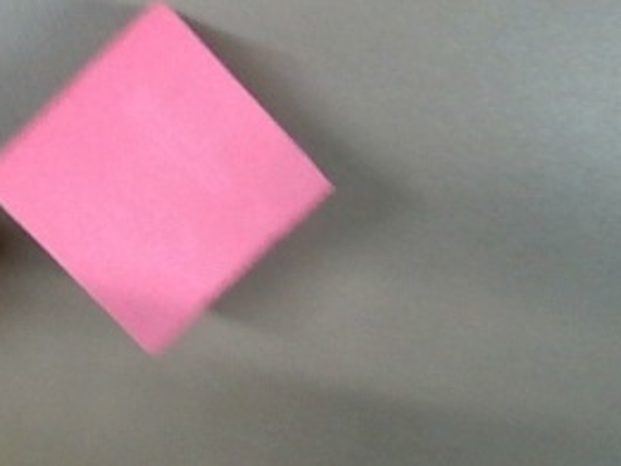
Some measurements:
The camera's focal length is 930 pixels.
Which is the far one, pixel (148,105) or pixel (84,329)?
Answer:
pixel (84,329)
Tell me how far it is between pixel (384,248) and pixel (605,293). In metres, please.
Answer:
0.072m
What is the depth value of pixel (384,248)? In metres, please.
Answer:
0.284m
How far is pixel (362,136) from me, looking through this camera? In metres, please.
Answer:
0.277m
